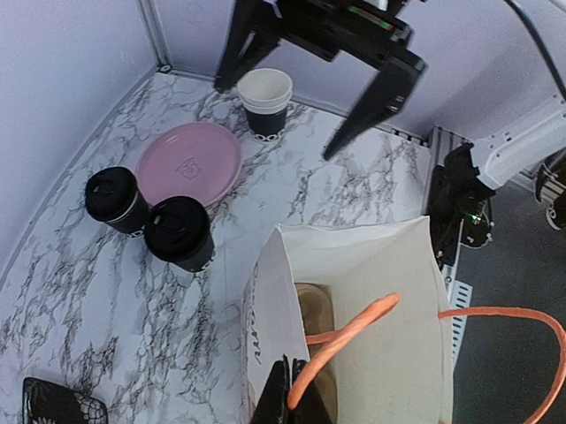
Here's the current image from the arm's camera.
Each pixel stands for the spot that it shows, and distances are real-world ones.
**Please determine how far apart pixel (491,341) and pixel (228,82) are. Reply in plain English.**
Roughly 532 mm in a straight line.

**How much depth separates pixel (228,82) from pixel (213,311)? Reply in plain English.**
About 217 mm further away.

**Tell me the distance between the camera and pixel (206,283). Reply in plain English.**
The camera is 438 mm from pixel (206,283).

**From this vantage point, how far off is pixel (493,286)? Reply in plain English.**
The depth is 437 mm.

